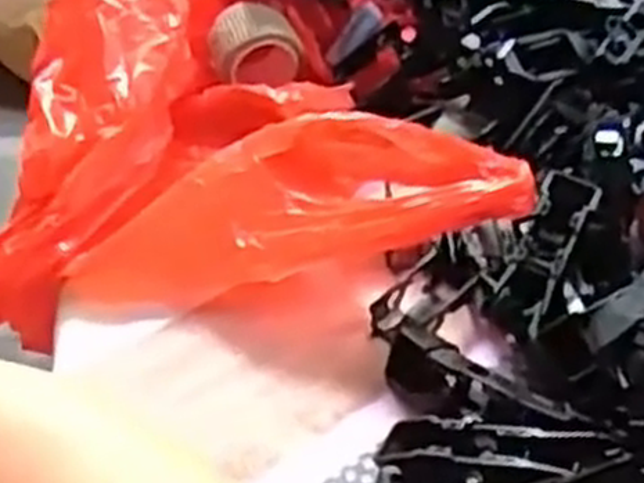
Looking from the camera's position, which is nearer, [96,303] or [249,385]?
[249,385]

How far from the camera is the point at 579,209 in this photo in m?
0.363

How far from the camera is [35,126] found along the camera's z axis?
16.26 inches

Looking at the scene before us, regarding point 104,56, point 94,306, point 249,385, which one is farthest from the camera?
point 104,56

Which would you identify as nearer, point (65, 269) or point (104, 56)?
point (65, 269)

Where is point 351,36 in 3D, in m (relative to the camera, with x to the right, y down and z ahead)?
(0.012, -0.086, 0.460)

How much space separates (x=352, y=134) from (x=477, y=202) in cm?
7.2

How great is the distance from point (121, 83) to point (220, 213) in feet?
0.257

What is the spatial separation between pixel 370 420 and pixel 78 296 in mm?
120

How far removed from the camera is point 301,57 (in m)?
0.459

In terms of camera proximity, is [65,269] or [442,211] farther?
[65,269]

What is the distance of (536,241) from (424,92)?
0.331 feet

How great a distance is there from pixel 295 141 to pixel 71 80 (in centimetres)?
9.8

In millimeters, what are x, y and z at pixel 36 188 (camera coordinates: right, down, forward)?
(-109, -20, 412)

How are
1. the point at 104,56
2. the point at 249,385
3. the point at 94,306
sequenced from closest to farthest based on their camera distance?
the point at 249,385 < the point at 94,306 < the point at 104,56

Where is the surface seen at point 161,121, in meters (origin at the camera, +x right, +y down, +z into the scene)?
(-0.063, -0.048, 0.427)

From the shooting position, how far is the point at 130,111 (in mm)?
411

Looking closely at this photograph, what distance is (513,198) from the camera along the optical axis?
354mm

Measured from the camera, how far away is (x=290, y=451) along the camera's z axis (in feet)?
1.073

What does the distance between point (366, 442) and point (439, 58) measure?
19.9cm

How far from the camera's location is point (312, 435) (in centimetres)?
33.2

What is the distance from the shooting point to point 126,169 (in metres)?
0.413

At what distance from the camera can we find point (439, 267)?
0.377 meters
